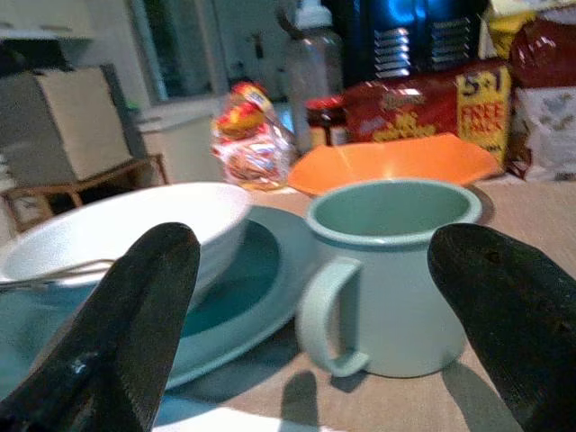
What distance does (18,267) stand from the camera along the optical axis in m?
0.22

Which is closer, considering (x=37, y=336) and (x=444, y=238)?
(x=444, y=238)

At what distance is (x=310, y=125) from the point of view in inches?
20.43

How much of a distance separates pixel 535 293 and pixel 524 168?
1.315 ft

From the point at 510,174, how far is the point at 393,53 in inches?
11.09

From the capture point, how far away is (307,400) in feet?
0.57

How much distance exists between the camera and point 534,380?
0.214ft

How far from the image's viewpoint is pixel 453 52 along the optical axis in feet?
1.83

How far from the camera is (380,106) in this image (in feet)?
1.40

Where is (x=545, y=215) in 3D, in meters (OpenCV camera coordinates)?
(0.222, 0.004, 0.312)

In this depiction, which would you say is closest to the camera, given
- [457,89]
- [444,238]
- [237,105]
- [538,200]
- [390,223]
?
[444,238]

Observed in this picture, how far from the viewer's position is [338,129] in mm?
505

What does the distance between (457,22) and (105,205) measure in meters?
0.55

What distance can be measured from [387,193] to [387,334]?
0.271 ft

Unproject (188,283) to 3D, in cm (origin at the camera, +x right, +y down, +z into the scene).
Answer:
(-2.5, 1.8, 9.2)

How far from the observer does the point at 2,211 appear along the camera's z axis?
152.4cm

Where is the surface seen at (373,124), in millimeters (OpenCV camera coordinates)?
(102, -104, 435)

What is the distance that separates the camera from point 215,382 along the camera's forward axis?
7.60 inches

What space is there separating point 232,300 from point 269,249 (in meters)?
0.06

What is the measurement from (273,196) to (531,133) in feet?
0.98

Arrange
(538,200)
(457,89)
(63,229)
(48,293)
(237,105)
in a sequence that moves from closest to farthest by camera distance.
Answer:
(48,293) → (63,229) → (538,200) → (457,89) → (237,105)

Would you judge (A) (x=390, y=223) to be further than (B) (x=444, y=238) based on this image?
Yes
